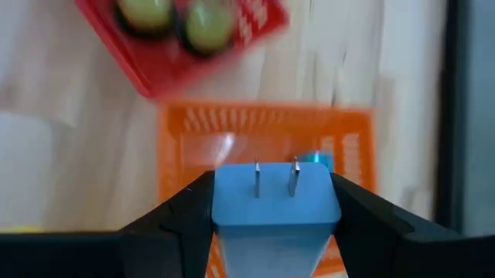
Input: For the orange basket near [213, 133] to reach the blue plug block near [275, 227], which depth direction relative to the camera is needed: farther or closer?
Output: closer
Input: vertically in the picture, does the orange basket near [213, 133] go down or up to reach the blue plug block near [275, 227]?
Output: down
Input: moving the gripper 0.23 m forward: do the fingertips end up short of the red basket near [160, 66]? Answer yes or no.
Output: no
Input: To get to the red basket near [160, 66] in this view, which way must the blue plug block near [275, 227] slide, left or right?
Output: left
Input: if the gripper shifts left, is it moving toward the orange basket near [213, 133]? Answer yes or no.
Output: yes
